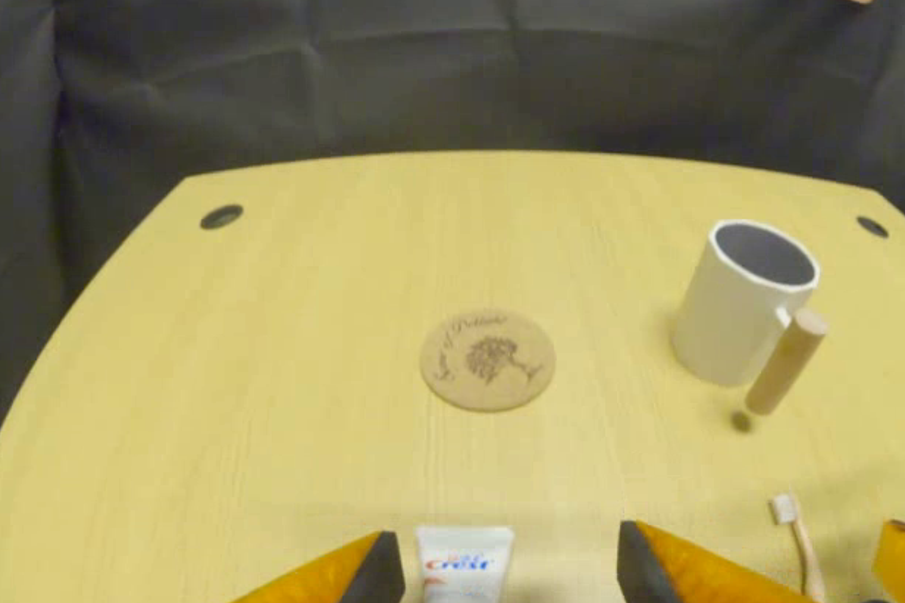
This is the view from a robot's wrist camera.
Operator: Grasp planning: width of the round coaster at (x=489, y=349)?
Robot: About 9.6 cm.
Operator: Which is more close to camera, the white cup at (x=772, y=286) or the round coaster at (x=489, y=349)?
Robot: The white cup.
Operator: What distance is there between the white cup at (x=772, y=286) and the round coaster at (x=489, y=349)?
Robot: About 20.0 cm.
